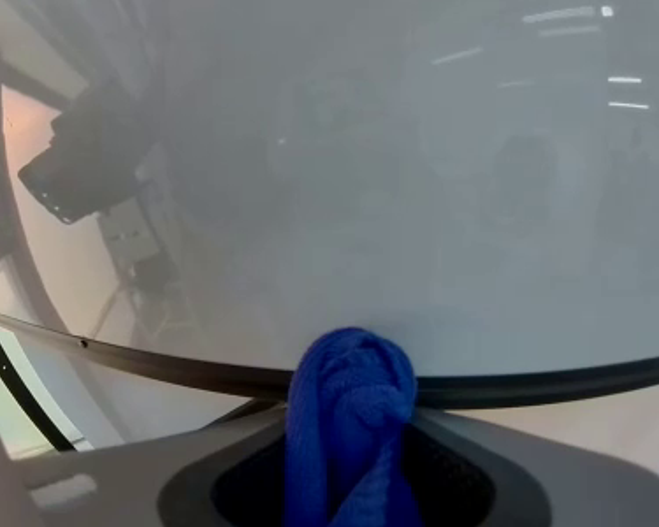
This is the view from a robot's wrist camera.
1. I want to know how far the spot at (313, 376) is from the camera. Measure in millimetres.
88
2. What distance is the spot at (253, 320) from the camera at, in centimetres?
12.8
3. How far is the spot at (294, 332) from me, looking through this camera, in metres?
0.124
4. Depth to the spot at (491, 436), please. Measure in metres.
0.065
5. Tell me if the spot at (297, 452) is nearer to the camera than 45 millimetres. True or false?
False
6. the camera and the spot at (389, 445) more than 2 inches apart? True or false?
True
